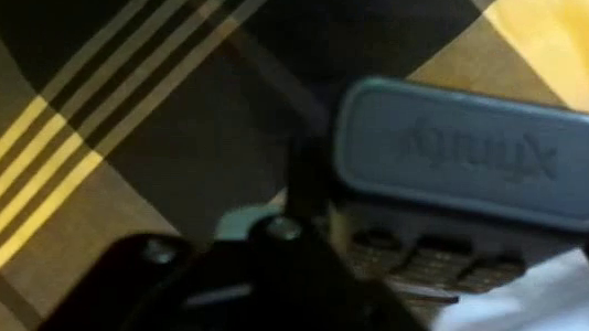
Operator: What's the z-distance of point <130, 132> from the camera? No need to be exact. Don't use digits.
Robot: Three hundred thirty-seven millimetres.
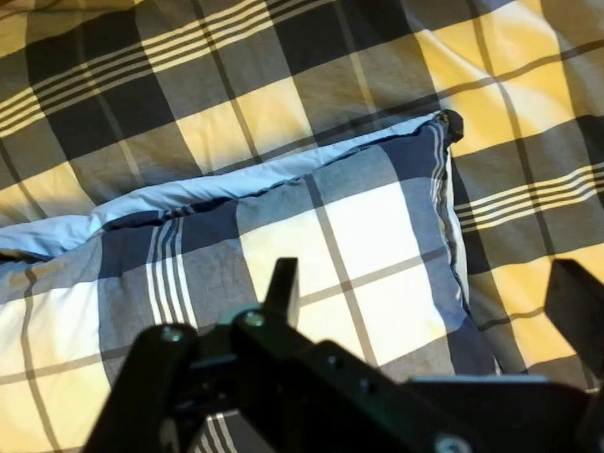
Operator: What's the z-distance of point <314, 127> from the camera? No need to be exact. Don't use digits.
Robot: Five hundred sixty-eight millimetres.
